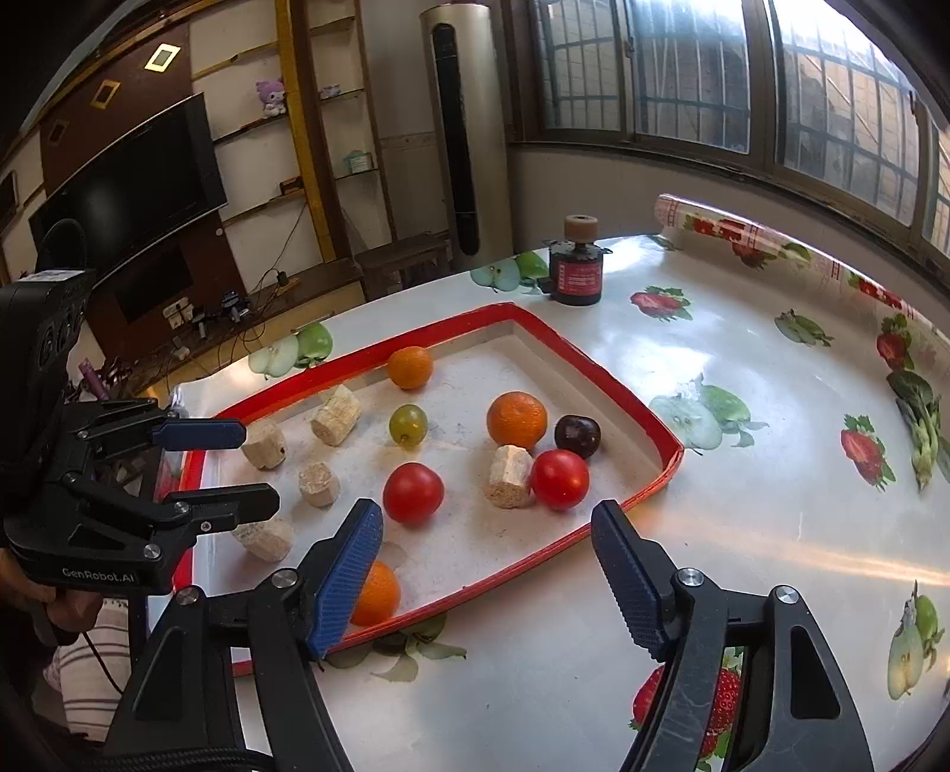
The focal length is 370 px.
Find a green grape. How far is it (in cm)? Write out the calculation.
Pixel: (407, 424)
Endpoints: (394, 411), (422, 439)
Size in the image = √((422 - 394)² + (439 - 411)²) = 40 px
Actual size ≈ 2.6 cm
Distance = focal length · actual size / size in the image = 370 · 2.6 / 40 = 24.1 cm
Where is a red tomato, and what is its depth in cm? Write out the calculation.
Pixel: (559, 472)
Endpoints: (559, 449), (559, 509)
Size in the image = 509 - 449 = 60 px
Actual size ≈ 3.1 cm
Distance = focal length · actual size / size in the image = 370 · 3.1 / 60 = 19.1 cm
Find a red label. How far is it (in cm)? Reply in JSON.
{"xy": [575, 277], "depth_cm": 34.3}
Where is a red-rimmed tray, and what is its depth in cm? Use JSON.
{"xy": [476, 545], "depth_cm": 18.4}
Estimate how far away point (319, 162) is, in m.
1.442
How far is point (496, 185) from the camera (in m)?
1.693
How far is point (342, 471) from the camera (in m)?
0.227
